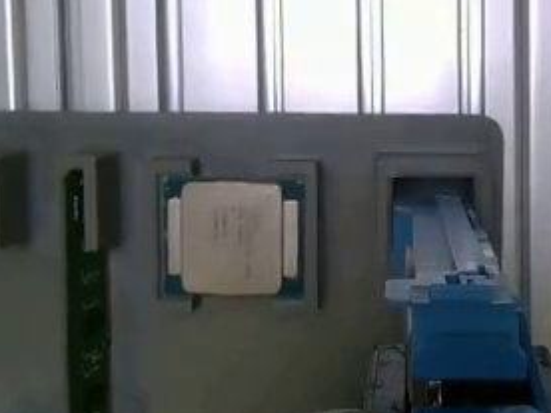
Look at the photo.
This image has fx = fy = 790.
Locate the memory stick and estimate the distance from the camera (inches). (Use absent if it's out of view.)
<86, 304>, 12.2 inches
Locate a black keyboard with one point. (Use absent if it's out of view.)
absent
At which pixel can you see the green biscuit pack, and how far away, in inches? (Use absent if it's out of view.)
absent
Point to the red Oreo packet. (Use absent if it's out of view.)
absent
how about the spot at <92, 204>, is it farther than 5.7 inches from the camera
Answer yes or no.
Yes
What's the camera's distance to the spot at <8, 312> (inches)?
Depth: 13.0 inches.
